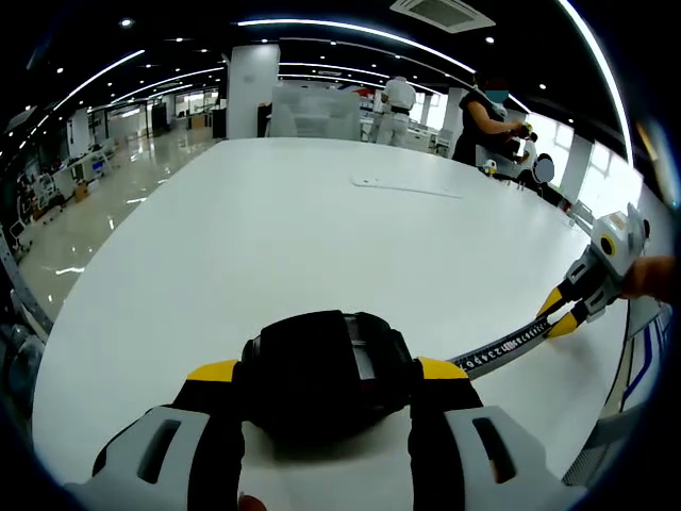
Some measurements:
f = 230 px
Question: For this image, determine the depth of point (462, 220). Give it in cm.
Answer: 39.4 centimetres

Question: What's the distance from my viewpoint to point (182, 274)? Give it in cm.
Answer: 20.0 centimetres

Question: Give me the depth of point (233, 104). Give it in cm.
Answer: 322.0 centimetres

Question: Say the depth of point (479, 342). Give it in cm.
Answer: 17.7 centimetres

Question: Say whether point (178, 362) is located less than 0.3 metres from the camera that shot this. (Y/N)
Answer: Y

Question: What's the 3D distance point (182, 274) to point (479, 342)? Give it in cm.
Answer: 31.1 centimetres

